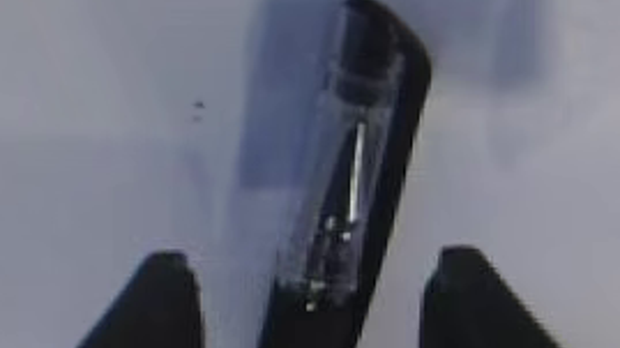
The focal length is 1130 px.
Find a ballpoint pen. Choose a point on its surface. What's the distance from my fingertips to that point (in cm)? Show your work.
Where the fingertips would meet: at (307, 282), depth ≈ 12.1 cm
Ballpoint pen: at (367, 111), depth ≈ 13.1 cm
Forward = object depth - fingertip depth = 13.1 - 12.1 = 1.0 cm
Right of the fingertips ≈ 0.7 cm
Down from the fingertips ≈ -1.8 cm
Total distance = √(forward² + right² + down²) = √(1.0² + 0.7² + (-1.8)²) = 2.2 cm
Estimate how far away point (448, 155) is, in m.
0.144
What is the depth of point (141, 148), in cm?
13.9
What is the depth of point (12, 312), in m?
0.143
